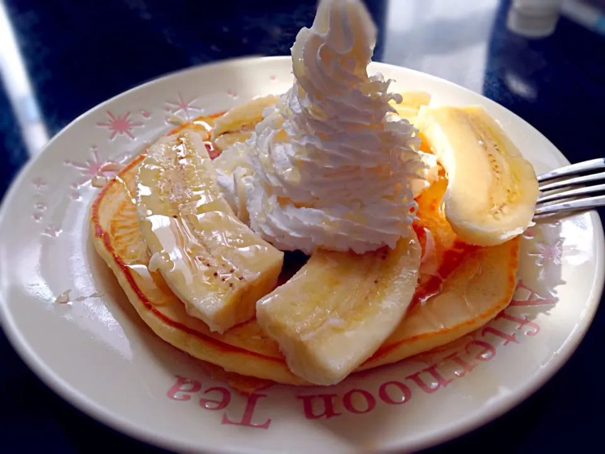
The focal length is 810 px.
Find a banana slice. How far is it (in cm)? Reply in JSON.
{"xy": [201, 235], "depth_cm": 27.3}
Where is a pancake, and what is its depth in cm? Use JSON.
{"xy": [257, 355], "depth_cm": 25.0}
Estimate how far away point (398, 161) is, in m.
0.27
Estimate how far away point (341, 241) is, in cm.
26.9
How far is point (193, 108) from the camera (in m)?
0.36
